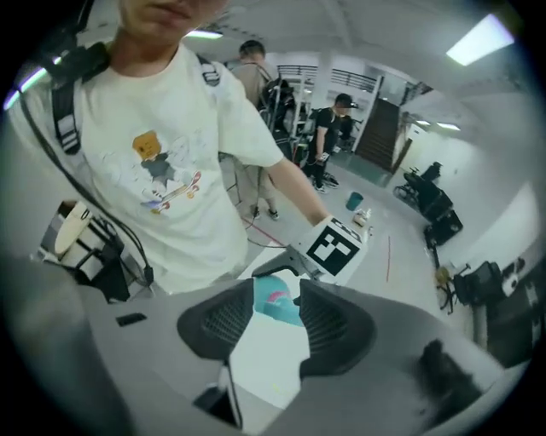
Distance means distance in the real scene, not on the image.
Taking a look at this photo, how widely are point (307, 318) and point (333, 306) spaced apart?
0.044 m

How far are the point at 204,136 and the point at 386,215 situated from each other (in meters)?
3.134

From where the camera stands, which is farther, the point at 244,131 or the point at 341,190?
the point at 341,190

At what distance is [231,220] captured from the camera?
1.199ft

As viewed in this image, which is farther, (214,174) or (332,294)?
(214,174)

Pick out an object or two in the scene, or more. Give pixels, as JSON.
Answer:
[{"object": "bottle", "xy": [275, 306]}]

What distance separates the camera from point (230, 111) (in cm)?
22.0

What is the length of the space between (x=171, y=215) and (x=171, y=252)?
0.108 meters

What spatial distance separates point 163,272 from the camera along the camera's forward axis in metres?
0.259

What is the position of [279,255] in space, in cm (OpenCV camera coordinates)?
(0.6, 6.3, 21.2)

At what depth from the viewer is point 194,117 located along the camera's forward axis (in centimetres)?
16.8

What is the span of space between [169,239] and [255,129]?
0.312m

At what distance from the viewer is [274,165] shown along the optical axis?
0.341 metres

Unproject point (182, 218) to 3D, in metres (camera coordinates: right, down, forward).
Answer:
(-0.180, -0.001, 0.218)

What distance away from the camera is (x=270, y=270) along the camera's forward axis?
0.213m

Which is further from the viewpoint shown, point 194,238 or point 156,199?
point 194,238

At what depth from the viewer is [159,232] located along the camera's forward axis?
199mm

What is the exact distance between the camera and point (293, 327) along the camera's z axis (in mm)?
444
